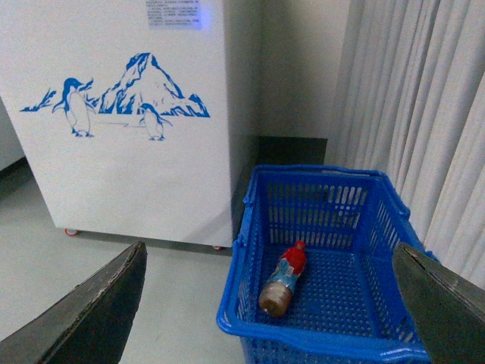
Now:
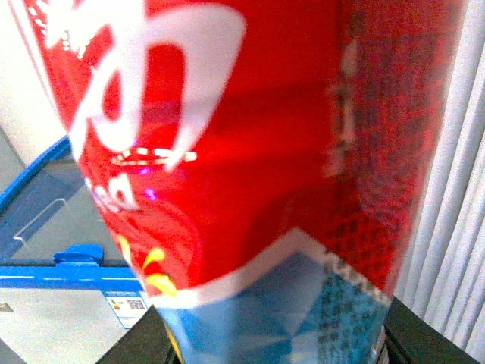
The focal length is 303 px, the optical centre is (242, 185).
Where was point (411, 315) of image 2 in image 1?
on the gripper
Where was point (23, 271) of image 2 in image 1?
out of view
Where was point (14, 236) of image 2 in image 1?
out of view
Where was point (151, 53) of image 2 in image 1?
out of view
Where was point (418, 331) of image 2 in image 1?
on the gripper
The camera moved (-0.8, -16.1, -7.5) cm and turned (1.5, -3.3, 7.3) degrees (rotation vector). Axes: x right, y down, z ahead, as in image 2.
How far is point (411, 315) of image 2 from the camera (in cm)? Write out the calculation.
In image 1: it moves with the camera, so can't triangulate
Depth: about 7.1 cm
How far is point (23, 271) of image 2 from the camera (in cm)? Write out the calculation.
In image 1: out of view, so can't triangulate
Depth: about 52.9 cm
